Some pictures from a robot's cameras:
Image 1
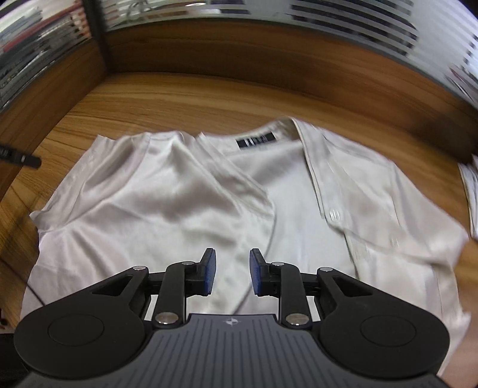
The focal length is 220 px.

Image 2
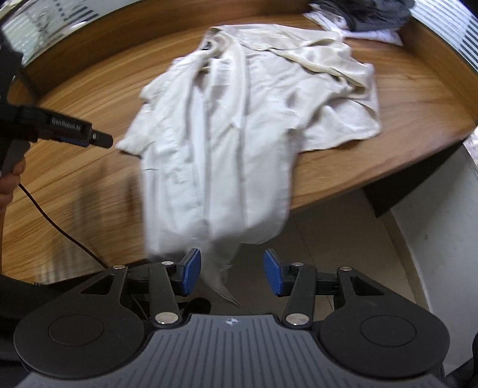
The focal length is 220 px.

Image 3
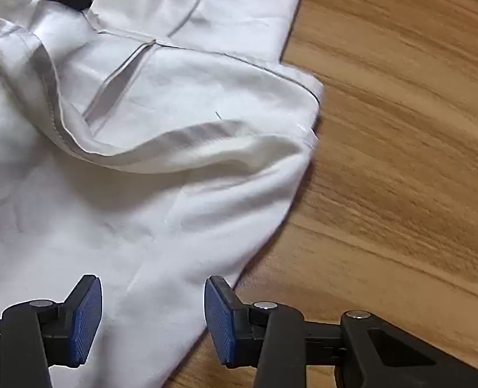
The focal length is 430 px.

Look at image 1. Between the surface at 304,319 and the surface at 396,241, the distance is 9 inches.
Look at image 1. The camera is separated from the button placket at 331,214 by 9 inches.
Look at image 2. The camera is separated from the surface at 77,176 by 11 inches.
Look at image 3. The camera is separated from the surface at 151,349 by 7 inches.
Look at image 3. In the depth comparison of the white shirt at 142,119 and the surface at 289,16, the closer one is the white shirt at 142,119.
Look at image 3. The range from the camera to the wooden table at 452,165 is 9 inches.
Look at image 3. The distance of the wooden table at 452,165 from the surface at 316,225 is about 4 inches.
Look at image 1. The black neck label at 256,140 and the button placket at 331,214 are 5 inches apart.
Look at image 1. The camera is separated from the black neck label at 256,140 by 11 inches.
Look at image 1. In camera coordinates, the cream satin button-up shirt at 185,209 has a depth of 10 inches.
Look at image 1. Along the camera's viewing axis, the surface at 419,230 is 9 inches out.
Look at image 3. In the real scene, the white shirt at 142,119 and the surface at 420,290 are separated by 7 inches, point to point.
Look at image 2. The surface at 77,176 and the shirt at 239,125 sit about 10 inches from each other.
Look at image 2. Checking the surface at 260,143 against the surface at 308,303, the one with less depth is the surface at 308,303.
